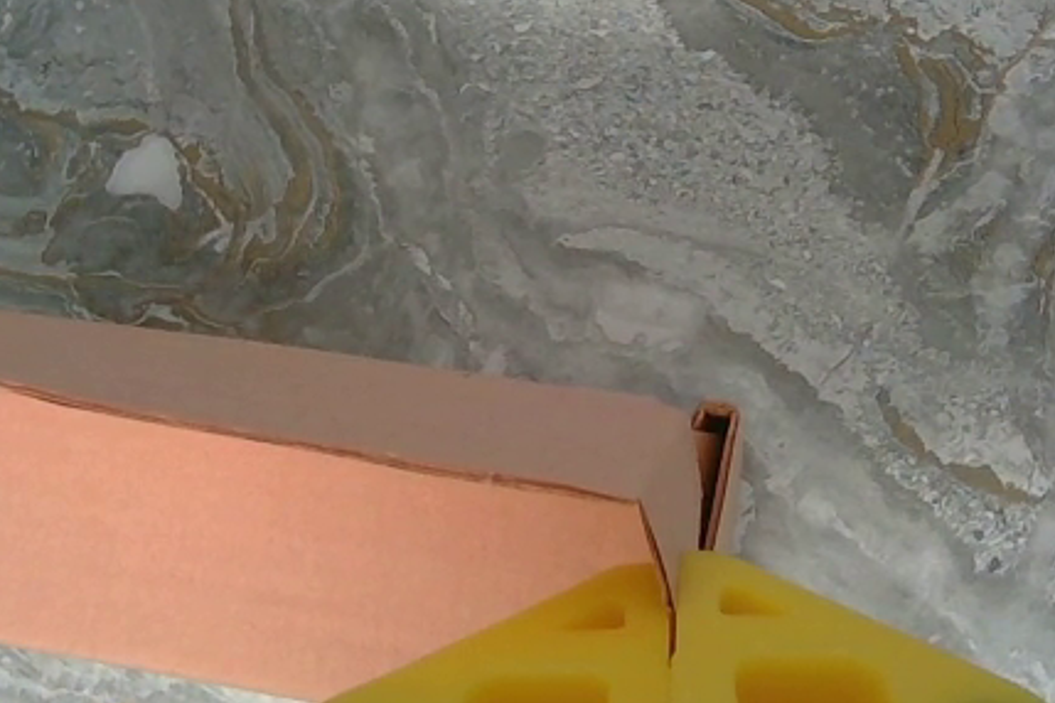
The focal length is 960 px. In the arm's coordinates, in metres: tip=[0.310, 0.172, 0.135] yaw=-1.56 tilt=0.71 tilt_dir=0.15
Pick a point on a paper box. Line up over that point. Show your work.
Paper box: pixel (239, 517)
Where the gripper would land: (736, 547)
Error right in the image ≈ -0.050 m
Error up in the image ≈ 0.010 m
Image right, in the arm's axes = (cos(yaw), sin(yaw)) = (cos(-1.56), sin(-1.56)) = (0.011, -1.000)
Image up, in the arm's axes = (-sin(yaw), cos(yaw)) = (1.000, 0.011)
Move = error right * image right + error up * image up = -0.050 * (0.011, -1.000) + 0.010 * (1.000, 0.011) = (0.009, 0.050) m
Goal = tip + move = (0.310, 0.172) + (0.009, 0.050) = (0.319, 0.222) m
Length of the move = sqrt(0.009^2 + 0.050^2) = 0.051 m
Lined up before the move (within 0.02 m)? 0.051 >= 0.02, so no
